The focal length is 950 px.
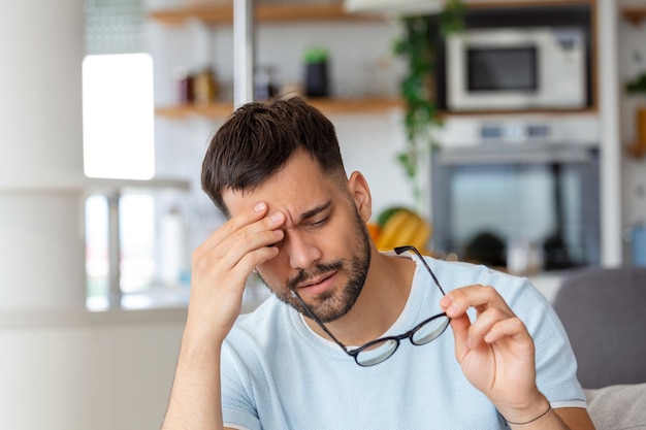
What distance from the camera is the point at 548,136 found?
15.0ft

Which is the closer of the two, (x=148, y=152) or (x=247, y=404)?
(x=247, y=404)

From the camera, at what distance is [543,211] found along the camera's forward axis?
4539 millimetres

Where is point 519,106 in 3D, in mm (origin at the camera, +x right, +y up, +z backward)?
(952, 525, -4605)

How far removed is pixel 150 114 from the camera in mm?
5145

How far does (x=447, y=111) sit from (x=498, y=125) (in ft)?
0.84

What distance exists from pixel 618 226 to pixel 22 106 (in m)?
3.25

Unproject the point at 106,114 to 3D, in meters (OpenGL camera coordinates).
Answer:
(-1.18, 0.55, -5.20)

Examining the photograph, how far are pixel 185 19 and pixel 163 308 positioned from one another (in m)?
2.96

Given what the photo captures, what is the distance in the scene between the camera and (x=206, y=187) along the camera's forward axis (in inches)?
61.7

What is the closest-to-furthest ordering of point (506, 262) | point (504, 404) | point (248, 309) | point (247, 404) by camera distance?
point (504, 404), point (247, 404), point (248, 309), point (506, 262)

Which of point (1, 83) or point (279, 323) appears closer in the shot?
point (279, 323)

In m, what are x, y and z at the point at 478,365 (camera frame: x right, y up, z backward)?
(0.21, -0.21, -1.29)

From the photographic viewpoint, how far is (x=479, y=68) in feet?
15.1

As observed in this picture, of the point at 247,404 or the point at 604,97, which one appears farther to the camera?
the point at 604,97

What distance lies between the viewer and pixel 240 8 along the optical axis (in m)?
2.52

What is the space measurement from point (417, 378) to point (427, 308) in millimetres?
123

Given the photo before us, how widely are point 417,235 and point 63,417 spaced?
1182mm

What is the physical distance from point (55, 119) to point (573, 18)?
3.20m

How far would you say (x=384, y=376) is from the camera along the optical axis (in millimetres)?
1493

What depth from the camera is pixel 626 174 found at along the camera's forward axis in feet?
15.7

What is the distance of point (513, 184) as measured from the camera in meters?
4.56

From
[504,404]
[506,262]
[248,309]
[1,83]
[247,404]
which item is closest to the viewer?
[504,404]
